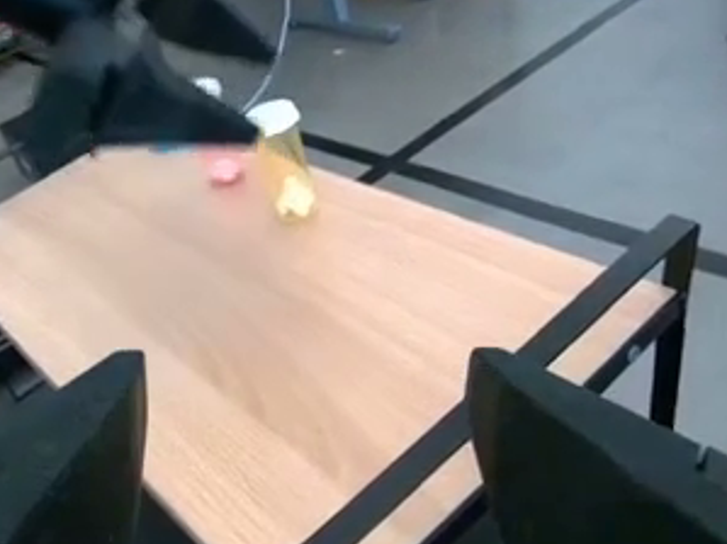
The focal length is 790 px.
The camera sees the spot at x=117, y=494 at a depth of 0.08 metres.
From the lens, the spot at x=295, y=256 is about 0.40 metres away.
Looking through the camera, the spot at x=664, y=74 is about 2.62 metres away.
